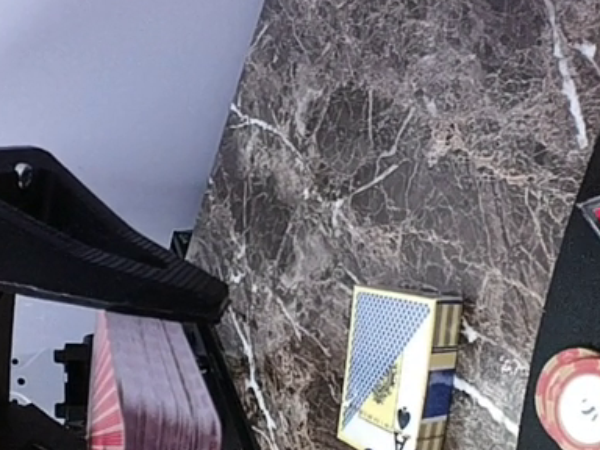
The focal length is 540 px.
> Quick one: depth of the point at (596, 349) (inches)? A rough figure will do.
About 7 inches.
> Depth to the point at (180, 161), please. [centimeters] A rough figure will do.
Approximately 58 centimeters.
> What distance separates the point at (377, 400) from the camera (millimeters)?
Roughly 267 millimeters from the viewpoint.
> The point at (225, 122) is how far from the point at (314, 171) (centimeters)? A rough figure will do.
Straight line: 23 centimeters.
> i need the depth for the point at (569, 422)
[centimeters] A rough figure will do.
Its depth is about 18 centimeters.
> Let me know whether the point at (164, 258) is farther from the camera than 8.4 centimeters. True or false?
true
